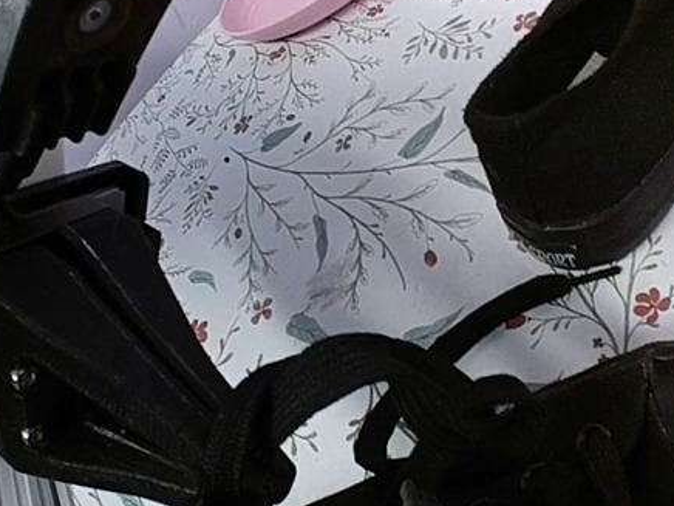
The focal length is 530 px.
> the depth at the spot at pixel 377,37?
0.327 m
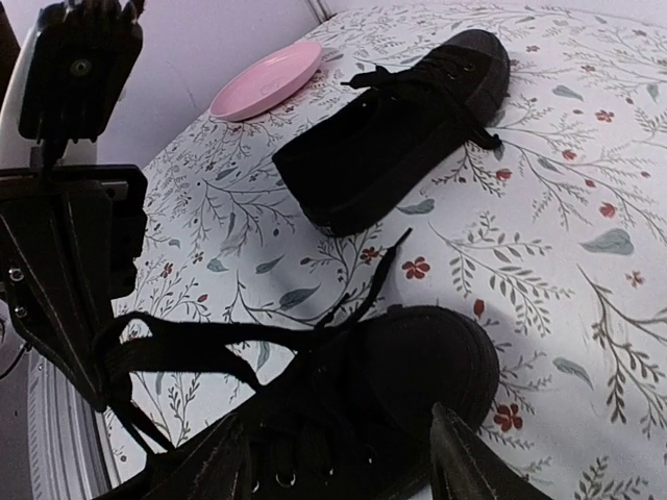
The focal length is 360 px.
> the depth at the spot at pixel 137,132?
0.610 m
